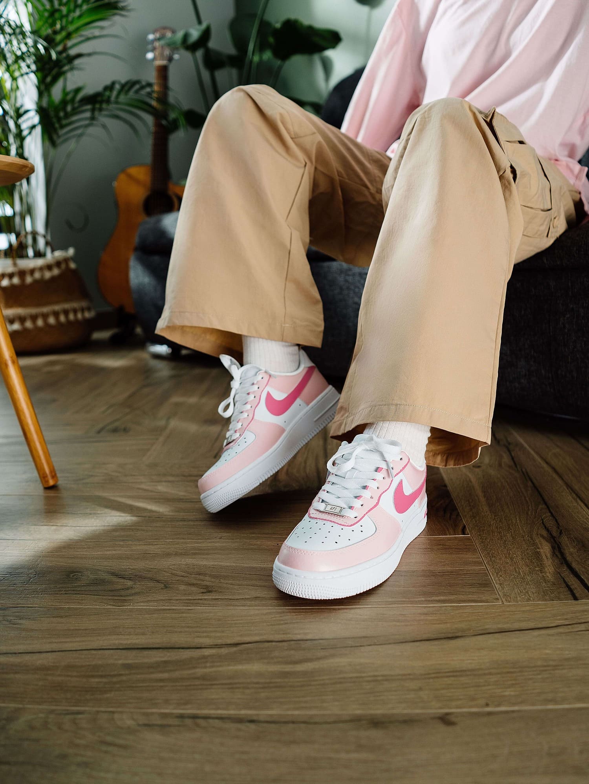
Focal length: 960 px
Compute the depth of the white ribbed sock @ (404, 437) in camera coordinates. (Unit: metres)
1.174 metres, roughly.

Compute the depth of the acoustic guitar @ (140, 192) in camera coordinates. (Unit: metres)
3.471 metres, roughly.

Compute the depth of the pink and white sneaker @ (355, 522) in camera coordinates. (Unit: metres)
1.134 metres, roughly.

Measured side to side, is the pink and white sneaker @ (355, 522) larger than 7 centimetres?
Yes

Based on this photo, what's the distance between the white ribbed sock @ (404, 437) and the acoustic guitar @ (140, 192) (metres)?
Best guess: 2.523 metres.

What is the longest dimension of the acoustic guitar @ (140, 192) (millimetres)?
It's 1021 millimetres long.

